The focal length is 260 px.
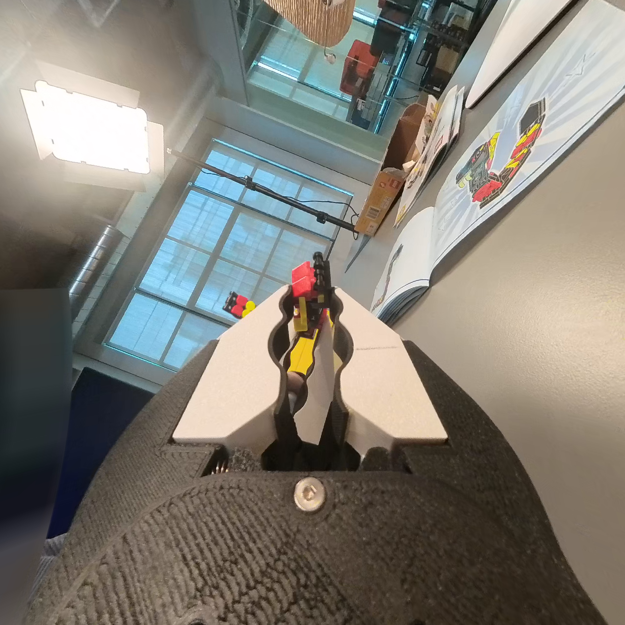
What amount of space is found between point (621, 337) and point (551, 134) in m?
0.110

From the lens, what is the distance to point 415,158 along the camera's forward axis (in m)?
0.424

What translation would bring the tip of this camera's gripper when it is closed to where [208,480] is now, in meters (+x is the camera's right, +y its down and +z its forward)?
(-0.020, 0.047, -0.101)

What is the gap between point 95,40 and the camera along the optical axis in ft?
6.444

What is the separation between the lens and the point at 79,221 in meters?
2.510

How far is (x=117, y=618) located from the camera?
37 millimetres

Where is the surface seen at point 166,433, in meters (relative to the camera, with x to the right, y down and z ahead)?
(-0.036, 0.030, 0.065)

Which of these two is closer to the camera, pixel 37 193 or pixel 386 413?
pixel 386 413

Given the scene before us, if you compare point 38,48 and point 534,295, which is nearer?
point 534,295

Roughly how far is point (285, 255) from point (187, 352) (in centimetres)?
169.5

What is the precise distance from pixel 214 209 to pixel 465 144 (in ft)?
12.135

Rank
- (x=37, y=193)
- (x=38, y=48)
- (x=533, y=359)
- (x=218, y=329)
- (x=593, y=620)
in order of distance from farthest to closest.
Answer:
(x=218, y=329)
(x=37, y=193)
(x=38, y=48)
(x=533, y=359)
(x=593, y=620)

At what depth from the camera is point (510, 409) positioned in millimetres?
93

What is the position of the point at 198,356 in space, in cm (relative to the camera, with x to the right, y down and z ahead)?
(-3.9, 1.5, 8.8)

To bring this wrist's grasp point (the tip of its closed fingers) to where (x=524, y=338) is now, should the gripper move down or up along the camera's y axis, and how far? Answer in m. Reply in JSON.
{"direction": "down", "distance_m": 0.023}

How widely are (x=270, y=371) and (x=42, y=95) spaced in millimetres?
1218

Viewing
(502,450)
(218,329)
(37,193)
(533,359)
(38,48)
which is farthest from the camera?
(218,329)

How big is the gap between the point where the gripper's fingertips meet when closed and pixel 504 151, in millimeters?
140

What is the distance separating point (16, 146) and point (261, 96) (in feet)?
8.329

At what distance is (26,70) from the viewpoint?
166.0cm

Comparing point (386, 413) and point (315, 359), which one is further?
point (315, 359)

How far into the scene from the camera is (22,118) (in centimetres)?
183.1

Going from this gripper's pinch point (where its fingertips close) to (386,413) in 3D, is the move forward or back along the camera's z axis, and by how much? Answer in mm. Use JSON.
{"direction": "back", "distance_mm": 84}

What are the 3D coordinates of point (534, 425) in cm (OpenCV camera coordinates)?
(7.0, 3.6, 8.3)

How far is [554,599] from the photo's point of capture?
40mm

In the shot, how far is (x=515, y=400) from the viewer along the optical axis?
0.093m

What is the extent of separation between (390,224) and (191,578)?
472 mm
